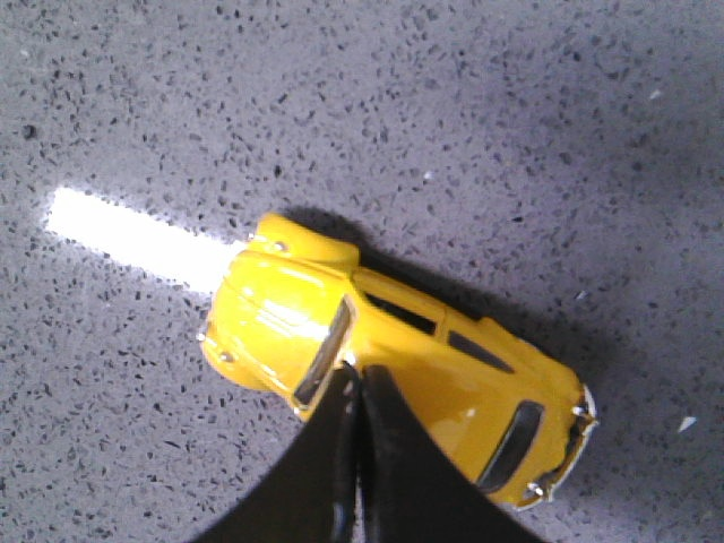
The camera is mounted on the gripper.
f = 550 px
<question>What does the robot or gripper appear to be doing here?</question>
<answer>Reaching for a toy car</answer>
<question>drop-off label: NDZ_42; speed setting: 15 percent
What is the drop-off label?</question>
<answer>NDZ_42</answer>
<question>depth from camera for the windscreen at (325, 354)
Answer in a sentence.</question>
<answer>The windscreen at (325, 354) is at a depth of 134 millimeters.</answer>
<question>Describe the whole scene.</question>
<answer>A yellow toy car sits on a grey surface covered in dark and light specks. A dark gripper reaches in from the bottom of the view, in front of part of the car. A bright strip of reflected light shows on the surface at the left.</answer>
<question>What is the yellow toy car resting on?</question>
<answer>A grey speckled surface</answer>
